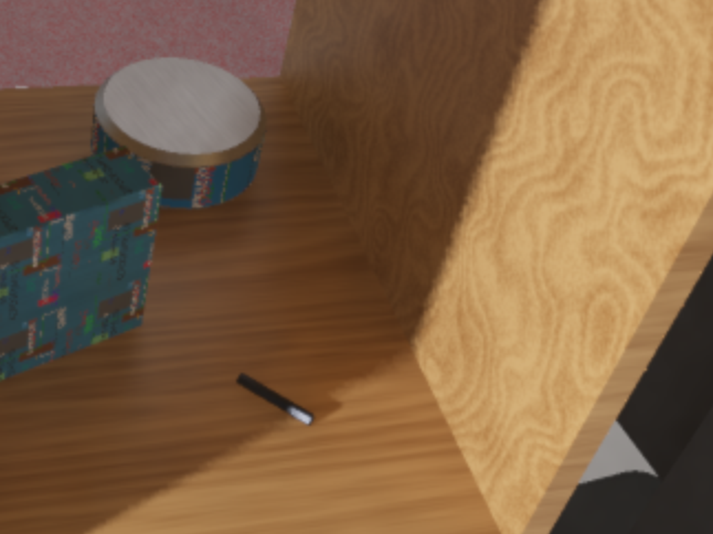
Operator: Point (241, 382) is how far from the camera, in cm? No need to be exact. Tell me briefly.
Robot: The distance from the camera to point (241, 382) is 54cm.
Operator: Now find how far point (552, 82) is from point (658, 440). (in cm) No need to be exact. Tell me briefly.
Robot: From point (658, 440) to point (552, 82) it is 43cm.
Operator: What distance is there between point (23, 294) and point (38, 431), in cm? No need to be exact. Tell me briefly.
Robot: Taking depth into account, point (23, 294) and point (38, 431) are 6cm apart.
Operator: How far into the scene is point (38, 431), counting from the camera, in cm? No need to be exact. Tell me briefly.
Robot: The depth of point (38, 431) is 50cm.
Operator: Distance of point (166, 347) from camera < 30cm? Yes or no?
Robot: no
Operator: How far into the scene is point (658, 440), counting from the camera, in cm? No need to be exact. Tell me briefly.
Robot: From where the picture was taken, point (658, 440) is about 83cm away.
